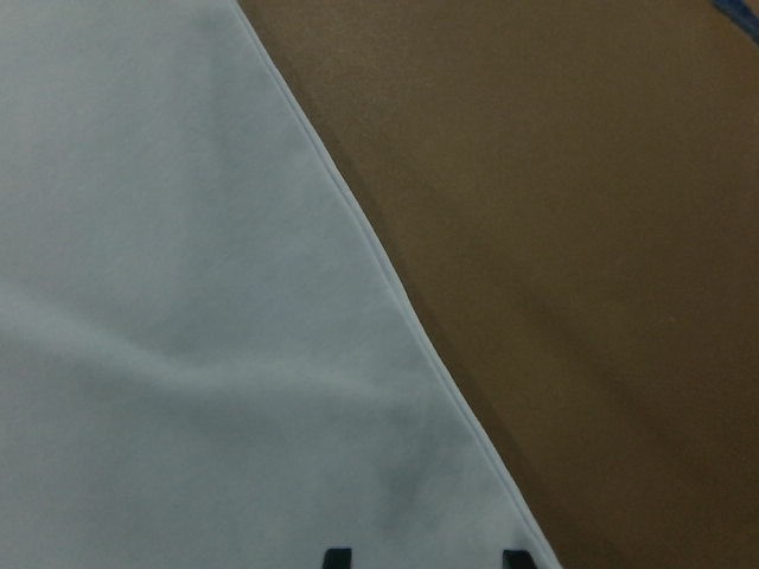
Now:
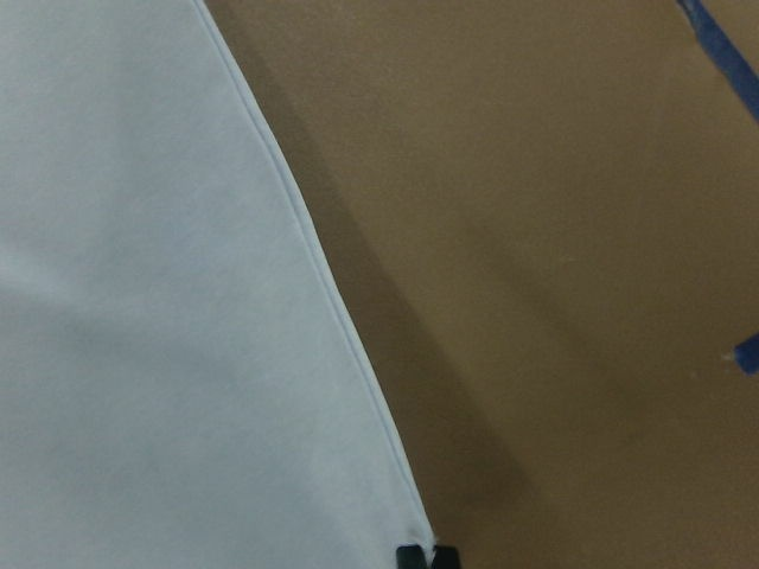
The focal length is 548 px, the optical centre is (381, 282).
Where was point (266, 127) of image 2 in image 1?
[346, 191]
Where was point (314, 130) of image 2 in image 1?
[396, 193]
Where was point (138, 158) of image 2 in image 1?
[218, 224]
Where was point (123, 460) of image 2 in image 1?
[206, 543]
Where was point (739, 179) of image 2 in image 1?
out of view
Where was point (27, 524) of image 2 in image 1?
out of view
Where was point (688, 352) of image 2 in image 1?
out of view
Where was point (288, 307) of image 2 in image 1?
[377, 375]
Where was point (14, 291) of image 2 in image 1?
[92, 361]
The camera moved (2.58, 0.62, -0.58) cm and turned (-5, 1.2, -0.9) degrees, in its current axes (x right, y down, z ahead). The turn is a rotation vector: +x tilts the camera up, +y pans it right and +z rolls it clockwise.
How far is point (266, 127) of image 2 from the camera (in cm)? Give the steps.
In image 1: (346, 191)
Lens distortion: small
Corrected for the turn = (346, 191) rotated by (5, -1.2, 0.9) degrees = (336, 140)
Shift in x = 336 - 266 = 70 px
Pixels from centre = 336 - 381 = -45 px
Depth = (focal length × move right - pixels from centre × move ahead) / shift = (548 × 2.58 - (-45) × (-0.58)) / 70 = (1413.84 - 26.1) / 70 = 1387.74 / 70 = 19.8 cm
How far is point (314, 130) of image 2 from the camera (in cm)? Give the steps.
In image 1: (396, 193)
Lens distortion: small
Corrected for the turn = (396, 193) rotated by (5, -1.2, 0.9) degrees = (386, 143)
Shift in x = 386 - 314 = 72 px
Pixels from centre = 386 - 381 = 5 px
Depth = (focal length × move right - pixels from centre × move ahead) / shift = (548 × 2.58 - 5 × (-0.58)) / 72 = (1413.84 - (-2.9)) / 72 = 1416.74 / 72 = 19.7 cm
